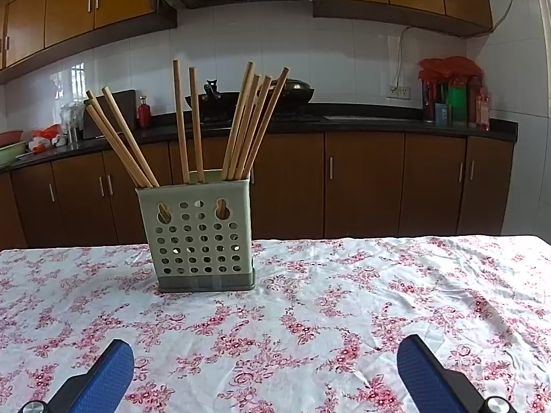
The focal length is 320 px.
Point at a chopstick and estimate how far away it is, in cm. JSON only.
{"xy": [107, 94], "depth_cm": 26.3}
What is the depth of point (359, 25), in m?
1.628
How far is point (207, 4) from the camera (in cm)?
155.7
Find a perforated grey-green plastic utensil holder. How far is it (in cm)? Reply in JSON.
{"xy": [199, 250], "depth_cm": 38.0}
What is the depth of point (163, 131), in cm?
160.4
